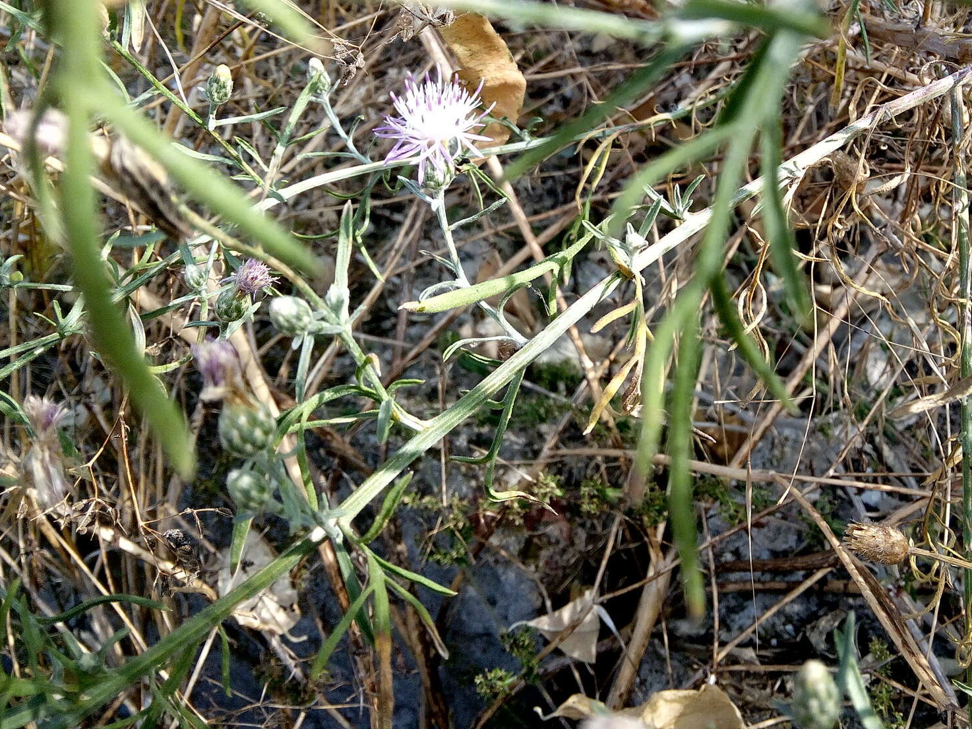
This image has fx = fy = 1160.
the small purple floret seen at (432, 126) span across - 1.8 centimeters
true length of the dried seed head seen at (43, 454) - 2.0 centimeters
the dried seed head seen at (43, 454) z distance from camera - 20.4 centimeters
